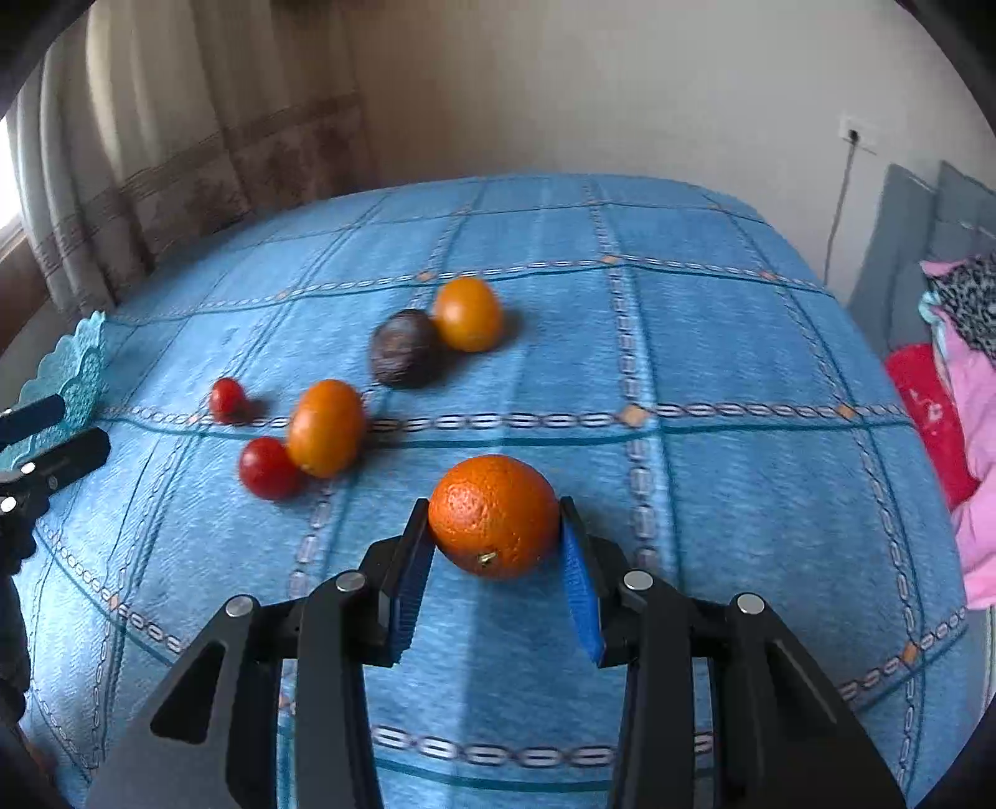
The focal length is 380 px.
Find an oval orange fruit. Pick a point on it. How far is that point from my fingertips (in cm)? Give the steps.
Where the fingertips would meet: pixel (497, 516), depth ~ 12.9 cm
Oval orange fruit: pixel (468, 310), depth ~ 18.0 cm
Ahead = object depth - fingertip depth = 18.0 - 12.9 = 5.1 cm
Right of the fingertips ~ -1.4 cm
Down from the fingertips ~ -8.5 cm
Straight-line distance = sqrt(ahead**2 + right**2 + down**2) = sqrt(5.1**2 + (-1.4)**2 + (-8.5)**2) = 10.0 cm
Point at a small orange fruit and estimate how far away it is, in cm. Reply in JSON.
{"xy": [492, 509], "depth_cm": 9.8}
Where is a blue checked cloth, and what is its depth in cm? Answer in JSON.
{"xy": [679, 374], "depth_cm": 16.5}
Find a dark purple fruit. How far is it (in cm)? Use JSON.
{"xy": [406, 349], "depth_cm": 17.2}
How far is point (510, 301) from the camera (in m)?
0.219
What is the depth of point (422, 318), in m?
0.178
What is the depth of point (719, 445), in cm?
13.7
